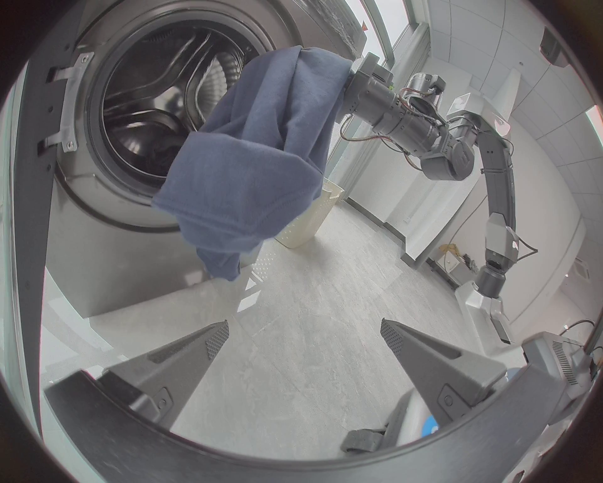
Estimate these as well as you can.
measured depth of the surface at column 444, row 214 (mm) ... 1315
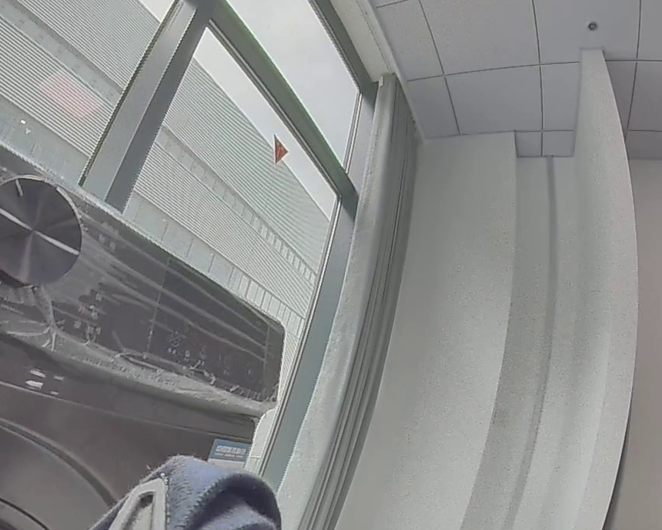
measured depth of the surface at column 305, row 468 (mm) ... 1809
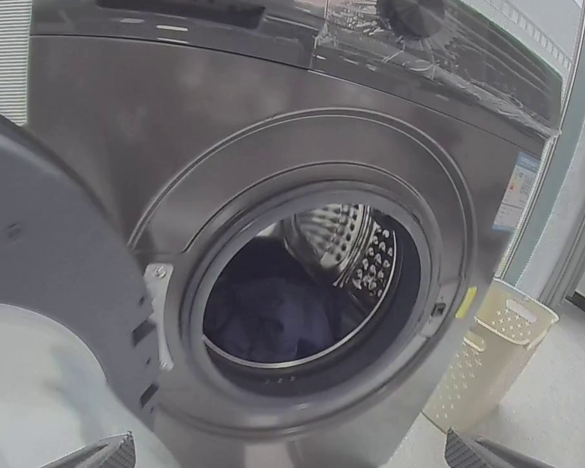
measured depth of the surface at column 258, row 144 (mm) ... 277
